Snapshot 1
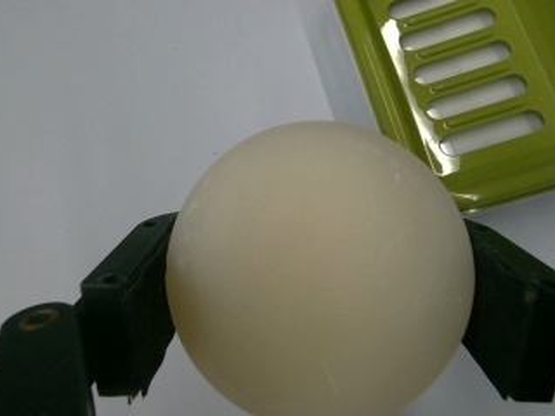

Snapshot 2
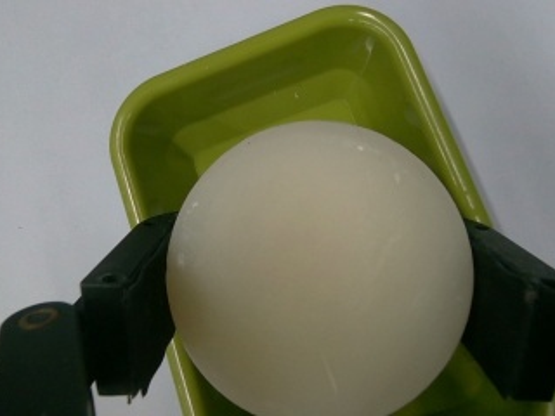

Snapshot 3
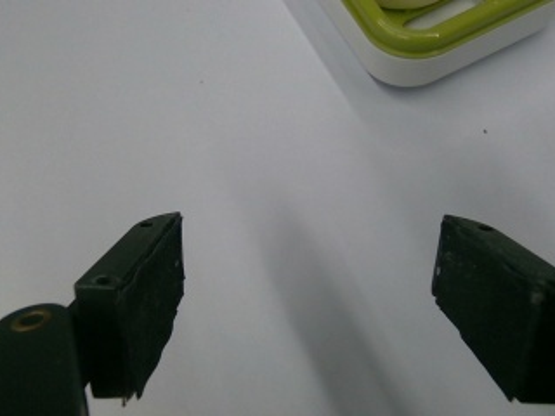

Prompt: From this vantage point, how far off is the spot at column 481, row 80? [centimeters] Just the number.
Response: 17.2

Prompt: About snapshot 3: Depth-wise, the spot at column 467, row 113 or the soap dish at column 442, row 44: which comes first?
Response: soap dish at column 442, row 44

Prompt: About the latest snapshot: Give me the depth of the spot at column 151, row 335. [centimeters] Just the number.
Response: 7.4

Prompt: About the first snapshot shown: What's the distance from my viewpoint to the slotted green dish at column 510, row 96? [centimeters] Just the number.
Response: 15.8

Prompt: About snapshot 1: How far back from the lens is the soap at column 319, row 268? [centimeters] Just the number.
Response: 7.2

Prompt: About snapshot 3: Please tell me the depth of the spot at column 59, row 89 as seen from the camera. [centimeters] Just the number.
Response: 21.0

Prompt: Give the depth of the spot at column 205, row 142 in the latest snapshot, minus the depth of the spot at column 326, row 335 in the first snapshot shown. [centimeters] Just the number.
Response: 11.2

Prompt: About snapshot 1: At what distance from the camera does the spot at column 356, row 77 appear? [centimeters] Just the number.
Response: 18.0

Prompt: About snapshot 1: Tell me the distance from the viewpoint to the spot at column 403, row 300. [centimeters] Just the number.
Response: 7.2

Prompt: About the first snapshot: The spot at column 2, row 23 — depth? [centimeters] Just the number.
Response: 21.9

